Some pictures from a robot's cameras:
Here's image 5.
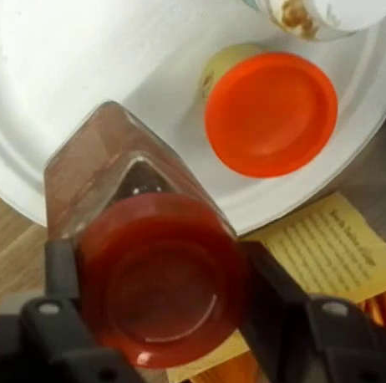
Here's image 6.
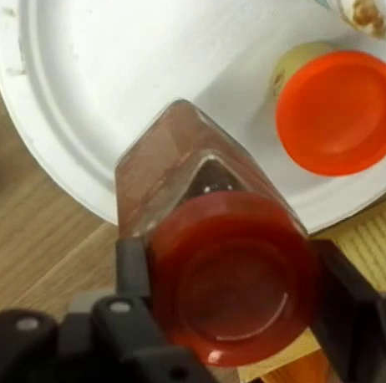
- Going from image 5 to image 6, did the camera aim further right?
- no
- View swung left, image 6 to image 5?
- no
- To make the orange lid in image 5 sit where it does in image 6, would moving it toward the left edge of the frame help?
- no
